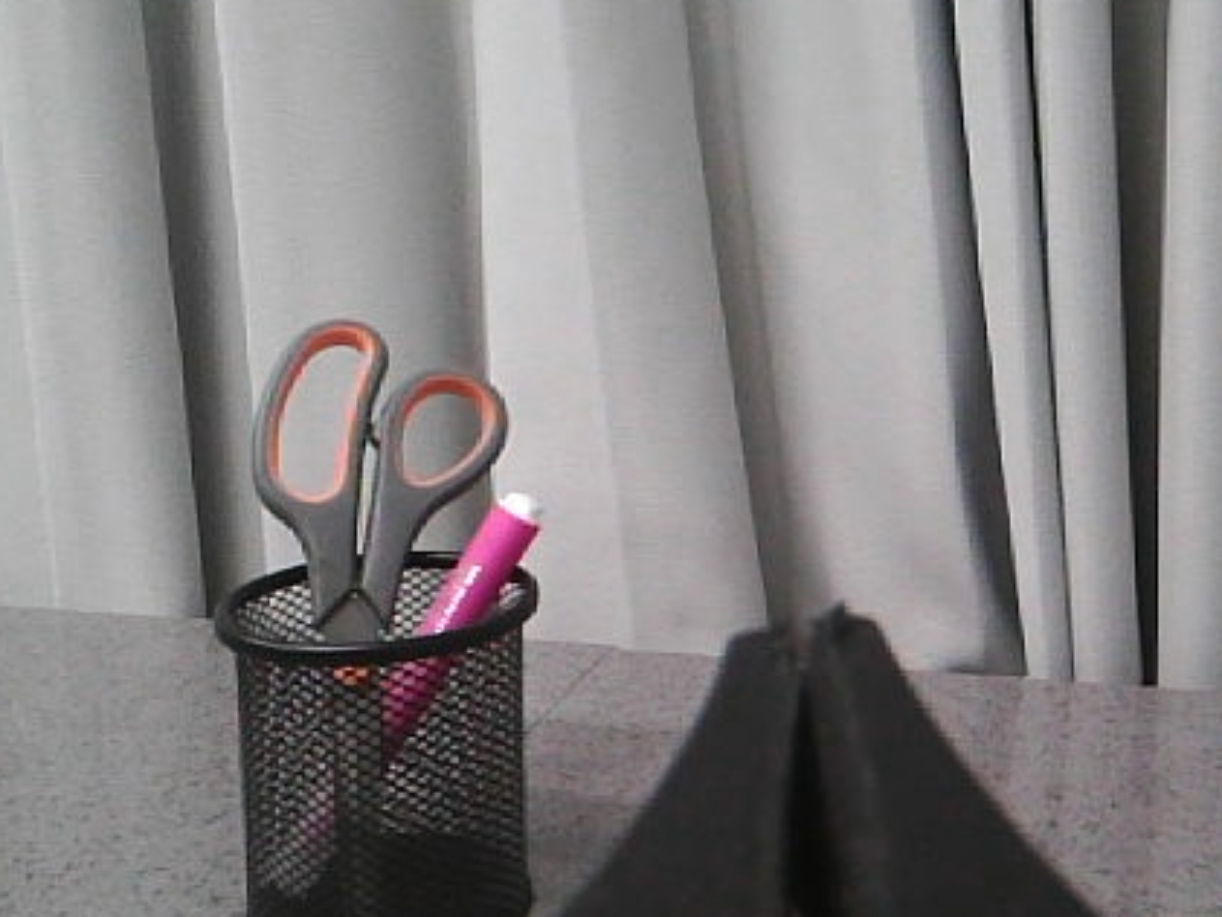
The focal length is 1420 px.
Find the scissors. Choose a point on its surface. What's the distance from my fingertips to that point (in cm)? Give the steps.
Where the fingertips would meet: pixel (817, 730), depth ≈ 11.7 cm
Scissors: pixel (349, 584), depth ≈ 44.4 cm
Ahead = object depth - fingertip depth = 44.4 - 11.7 = 32.7 cm
Right of the fingertips ≈ -14.4 cm
Down from the fingertips ≈ 4.3 cm
Distance = √(ahead² + right² + down²) = √(32.7² + (-14.4)² + 4.3²) = 36.0 cm
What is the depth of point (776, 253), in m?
0.655
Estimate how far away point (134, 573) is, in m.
0.701
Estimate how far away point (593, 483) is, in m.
0.644
